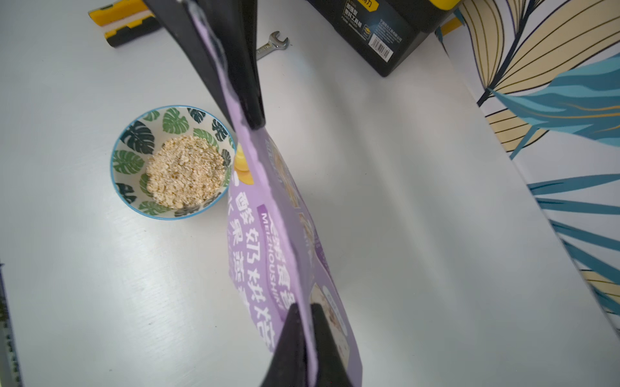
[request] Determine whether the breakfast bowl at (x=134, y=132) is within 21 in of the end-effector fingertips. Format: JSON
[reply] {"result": true}
